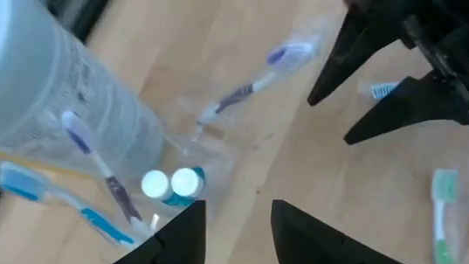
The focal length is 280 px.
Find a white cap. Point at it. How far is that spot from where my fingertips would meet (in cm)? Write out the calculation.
Where the fingertips would meet: pixel (237, 209), depth ≈ 11.0 cm
White cap: pixel (188, 183), depth ≈ 22.1 cm
Forward = object depth - fingertip depth = 22.1 - 11.0 = 11.1 cm
Right of the fingertips ≈ -2.8 cm
Down from the fingertips ≈ -0.1 cm
Straight-line distance = √(forward² + right² + down²) = √(11.1² + (-2.8)² + (-0.1)²) = 11.4 cm
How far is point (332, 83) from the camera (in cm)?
20.6
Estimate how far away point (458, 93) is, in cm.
19.3
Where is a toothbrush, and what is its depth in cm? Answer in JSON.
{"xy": [446, 176], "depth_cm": 26.1}
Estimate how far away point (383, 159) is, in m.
0.285
